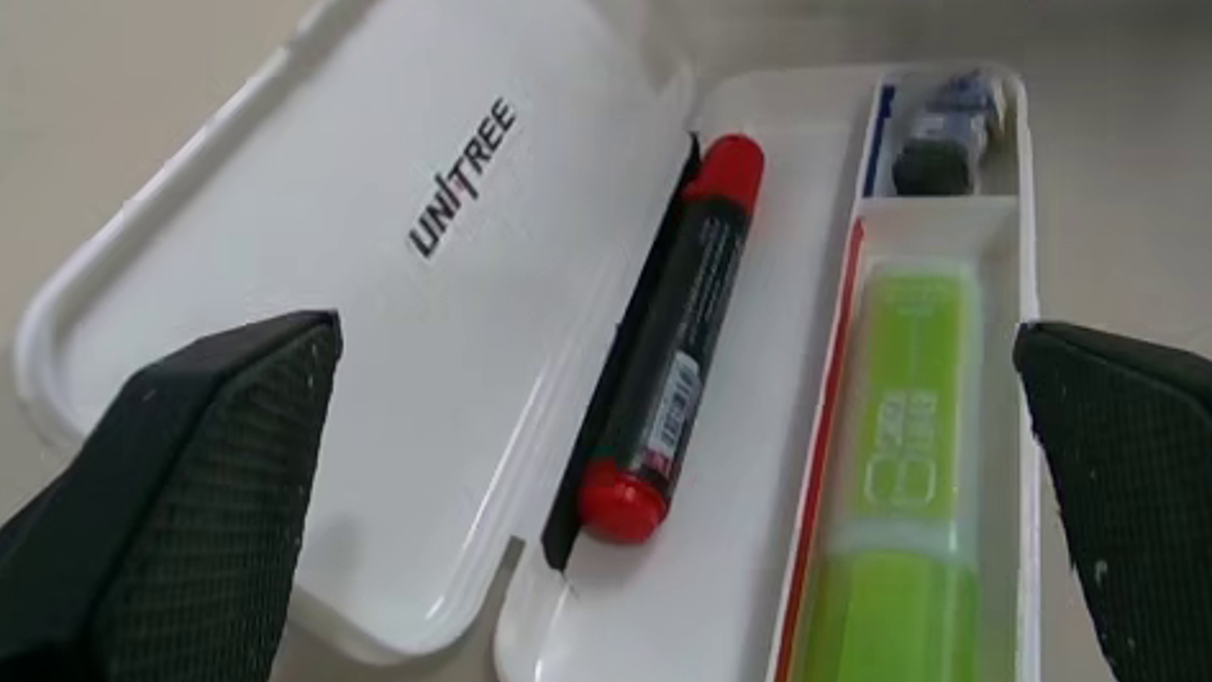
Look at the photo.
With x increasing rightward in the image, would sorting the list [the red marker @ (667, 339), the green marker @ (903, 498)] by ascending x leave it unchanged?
yes
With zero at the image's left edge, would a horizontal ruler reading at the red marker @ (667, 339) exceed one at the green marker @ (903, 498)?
no
